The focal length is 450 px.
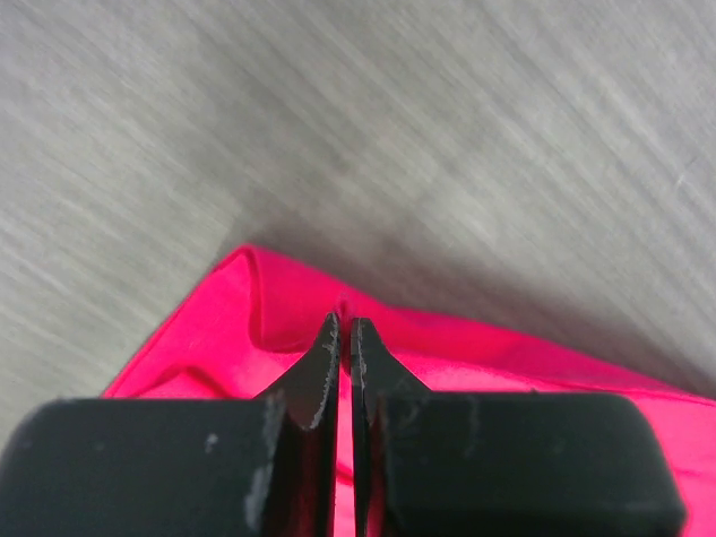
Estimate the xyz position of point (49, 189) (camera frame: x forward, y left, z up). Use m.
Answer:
(0.178, 0.125, 0.032)

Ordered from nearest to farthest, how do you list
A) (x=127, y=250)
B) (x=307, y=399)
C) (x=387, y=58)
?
(x=307, y=399) → (x=387, y=58) → (x=127, y=250)

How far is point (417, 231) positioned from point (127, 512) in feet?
0.570

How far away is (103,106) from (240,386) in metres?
0.133

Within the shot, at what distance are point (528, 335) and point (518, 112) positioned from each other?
107 millimetres

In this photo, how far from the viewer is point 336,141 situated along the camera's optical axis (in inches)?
6.98

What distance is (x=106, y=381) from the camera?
217 millimetres

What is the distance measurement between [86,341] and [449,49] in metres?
0.204

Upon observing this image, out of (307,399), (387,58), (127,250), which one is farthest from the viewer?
(127,250)

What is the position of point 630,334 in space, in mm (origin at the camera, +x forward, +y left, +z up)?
(223, -139, -33)

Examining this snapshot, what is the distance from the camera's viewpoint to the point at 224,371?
21.2cm

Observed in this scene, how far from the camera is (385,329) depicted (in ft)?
0.639

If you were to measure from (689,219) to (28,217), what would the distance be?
11.34 inches

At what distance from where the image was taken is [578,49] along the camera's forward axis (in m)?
0.169

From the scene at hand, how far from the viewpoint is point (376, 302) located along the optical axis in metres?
0.201

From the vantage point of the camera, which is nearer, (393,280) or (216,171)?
(216,171)

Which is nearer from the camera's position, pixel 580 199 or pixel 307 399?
pixel 307 399

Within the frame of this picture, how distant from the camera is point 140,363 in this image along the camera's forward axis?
0.210 m

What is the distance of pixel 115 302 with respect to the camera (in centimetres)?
20.0

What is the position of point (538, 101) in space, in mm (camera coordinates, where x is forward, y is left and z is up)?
(176, -72, 67)

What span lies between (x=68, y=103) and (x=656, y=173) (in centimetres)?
24.1

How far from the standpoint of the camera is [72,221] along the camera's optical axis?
0.184 m

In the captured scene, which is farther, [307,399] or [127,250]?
[127,250]
